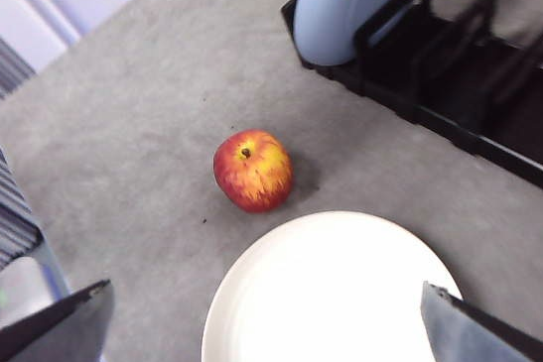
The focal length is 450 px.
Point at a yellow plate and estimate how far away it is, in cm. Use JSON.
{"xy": [330, 316], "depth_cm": 36.2}
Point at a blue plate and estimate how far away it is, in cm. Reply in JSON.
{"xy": [349, 4], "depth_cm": 37.0}
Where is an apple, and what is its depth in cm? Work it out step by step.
Position in the image: (253, 171)
Edge pixels: (225, 141), (284, 200)
Apparent size = sqrt((284 - 225)^2 + (200 - 141)^2) = 83 px
Physical size: about 7.8 cm
Depth = focal length * physical size / apparent size = 450 * 7.8 / 83 = 42.3 cm
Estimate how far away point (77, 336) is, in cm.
10.6
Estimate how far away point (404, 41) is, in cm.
46.4
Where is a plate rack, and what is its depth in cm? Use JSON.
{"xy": [508, 98], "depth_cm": 38.3}
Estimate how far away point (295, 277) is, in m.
0.390
